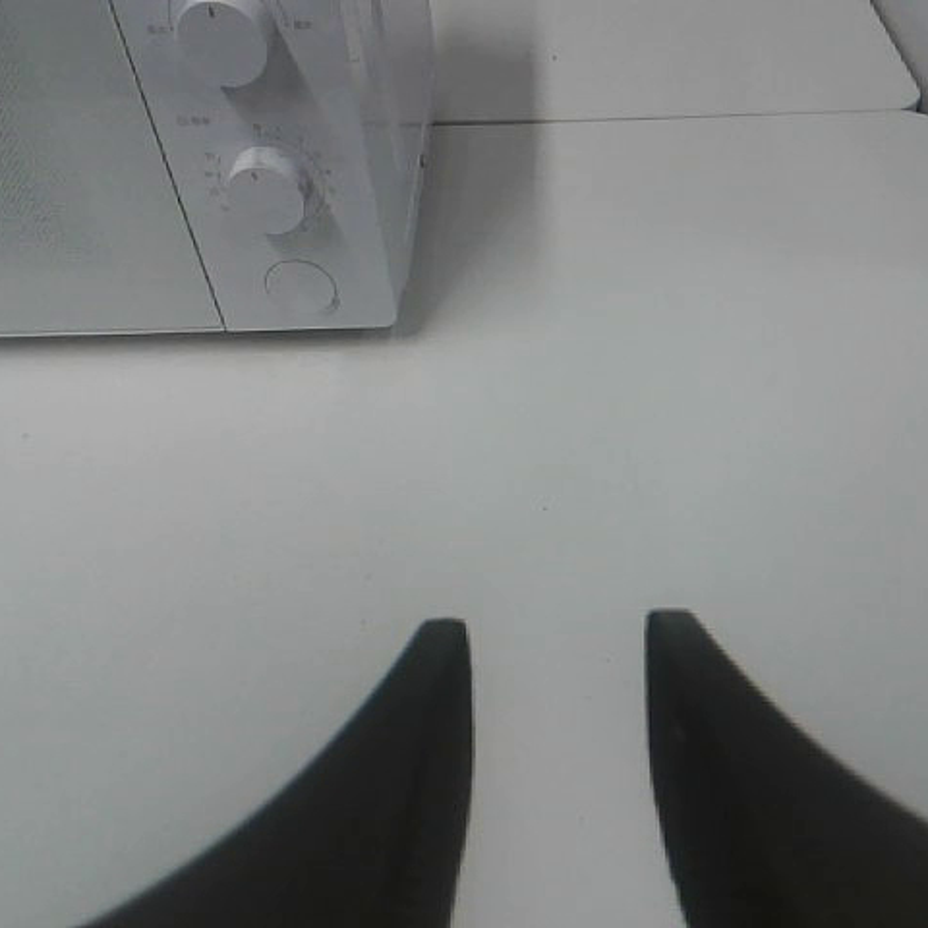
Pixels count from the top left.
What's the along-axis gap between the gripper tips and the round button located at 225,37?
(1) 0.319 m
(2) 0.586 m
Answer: (1)
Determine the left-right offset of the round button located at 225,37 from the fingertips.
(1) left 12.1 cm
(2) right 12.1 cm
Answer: (1)
